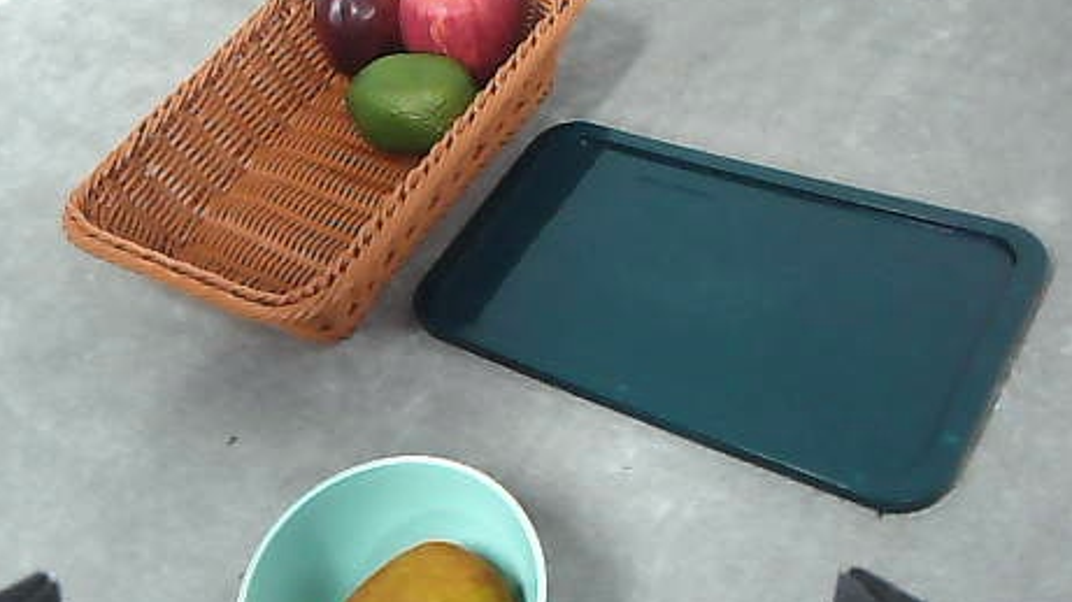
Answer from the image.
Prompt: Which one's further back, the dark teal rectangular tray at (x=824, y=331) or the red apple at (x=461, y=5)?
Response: The farther one is the red apple.

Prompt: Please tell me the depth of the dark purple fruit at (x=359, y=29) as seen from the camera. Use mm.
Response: It's about 613mm away.

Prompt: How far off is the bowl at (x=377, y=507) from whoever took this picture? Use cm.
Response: 45.9cm from the camera.

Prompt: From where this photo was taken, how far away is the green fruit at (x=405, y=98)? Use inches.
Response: That's 22.3in.

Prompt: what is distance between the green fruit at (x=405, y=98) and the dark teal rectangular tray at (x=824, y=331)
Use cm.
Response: ~24.8cm

